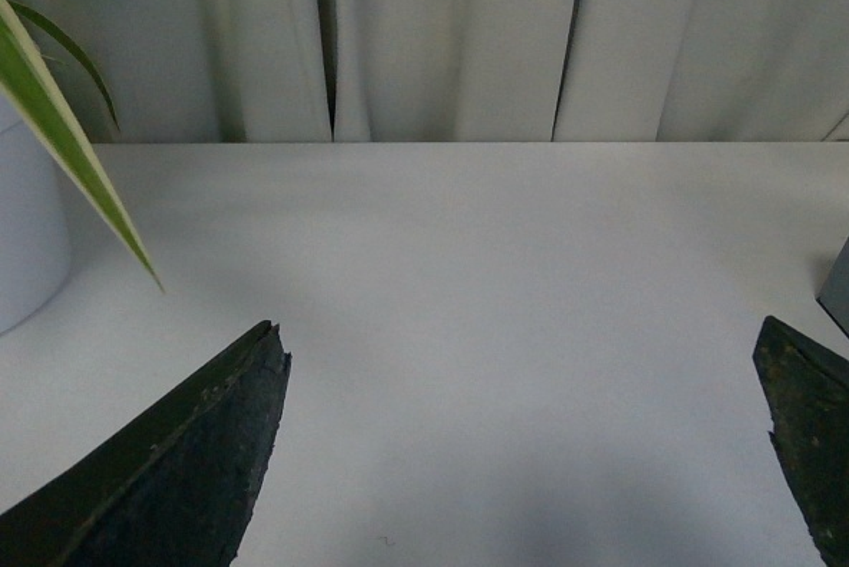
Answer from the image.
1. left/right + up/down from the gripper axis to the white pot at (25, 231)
It's 25.3 centimeters to the left and 9.3 centimeters down.
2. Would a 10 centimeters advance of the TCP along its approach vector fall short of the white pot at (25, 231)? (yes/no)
Yes.
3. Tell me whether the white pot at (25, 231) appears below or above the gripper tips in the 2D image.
In the 2D image, the white pot at (25, 231) is above the gripper tips.
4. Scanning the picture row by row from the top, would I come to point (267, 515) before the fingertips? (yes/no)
No.
